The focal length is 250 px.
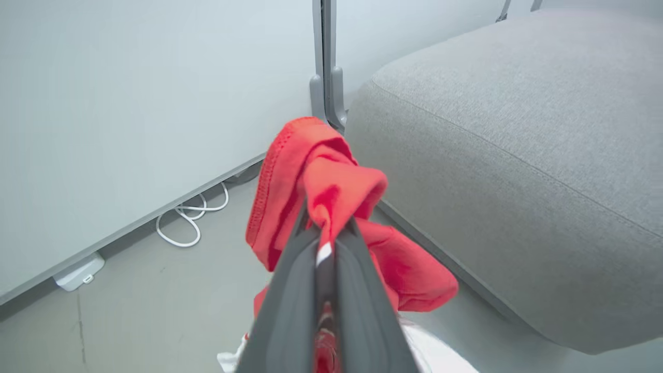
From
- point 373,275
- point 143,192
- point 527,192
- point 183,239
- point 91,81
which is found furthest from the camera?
point 183,239

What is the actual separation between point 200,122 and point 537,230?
629 millimetres

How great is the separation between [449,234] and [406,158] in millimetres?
146

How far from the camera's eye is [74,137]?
41.9cm

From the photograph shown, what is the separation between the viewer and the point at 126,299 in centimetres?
53.0

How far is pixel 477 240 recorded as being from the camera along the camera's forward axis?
0.379 m

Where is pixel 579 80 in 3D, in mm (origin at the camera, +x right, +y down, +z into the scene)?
(388, -154, 376)

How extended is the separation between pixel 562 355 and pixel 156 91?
89.1cm

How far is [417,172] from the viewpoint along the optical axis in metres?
0.423

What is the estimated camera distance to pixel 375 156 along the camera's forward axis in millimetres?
498

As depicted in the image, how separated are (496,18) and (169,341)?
171.2cm

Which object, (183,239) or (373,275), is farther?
(183,239)

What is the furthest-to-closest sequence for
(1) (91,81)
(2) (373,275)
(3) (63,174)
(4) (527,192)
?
(3) (63,174) > (1) (91,81) > (4) (527,192) > (2) (373,275)

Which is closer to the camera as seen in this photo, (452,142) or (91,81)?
(452,142)

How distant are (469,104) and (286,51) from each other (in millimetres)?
434

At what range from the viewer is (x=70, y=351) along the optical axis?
1.506 feet

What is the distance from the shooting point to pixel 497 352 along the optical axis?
1.454 ft

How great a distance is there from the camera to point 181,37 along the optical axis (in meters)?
0.447

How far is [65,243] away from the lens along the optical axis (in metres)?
0.496

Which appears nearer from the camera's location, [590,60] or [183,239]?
[590,60]

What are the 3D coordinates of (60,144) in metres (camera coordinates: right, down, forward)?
(-0.462, -0.060, 0.410)

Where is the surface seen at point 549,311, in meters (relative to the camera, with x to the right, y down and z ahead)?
(0.296, 0.179, 0.329)

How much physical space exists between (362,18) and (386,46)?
0.156 metres
